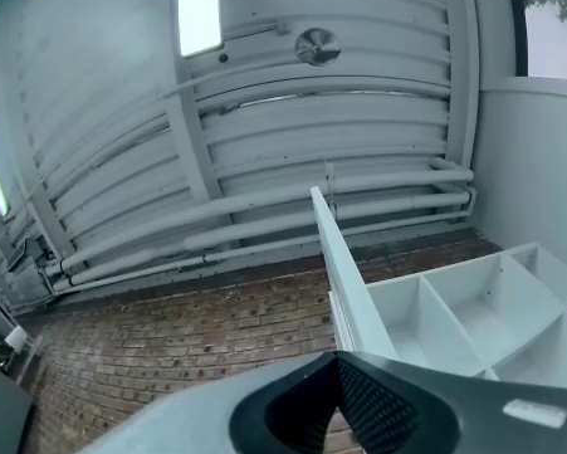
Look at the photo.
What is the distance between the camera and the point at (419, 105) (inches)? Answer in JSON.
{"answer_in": 42.0}
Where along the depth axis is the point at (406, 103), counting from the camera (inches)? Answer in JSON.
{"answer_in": 42.5}
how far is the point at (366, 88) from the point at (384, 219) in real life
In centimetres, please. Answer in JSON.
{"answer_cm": 89.0}
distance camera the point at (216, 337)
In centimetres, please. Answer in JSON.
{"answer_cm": 79.8}
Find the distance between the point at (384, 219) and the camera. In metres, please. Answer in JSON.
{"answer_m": 1.096}
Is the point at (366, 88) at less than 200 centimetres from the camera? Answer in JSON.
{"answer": true}
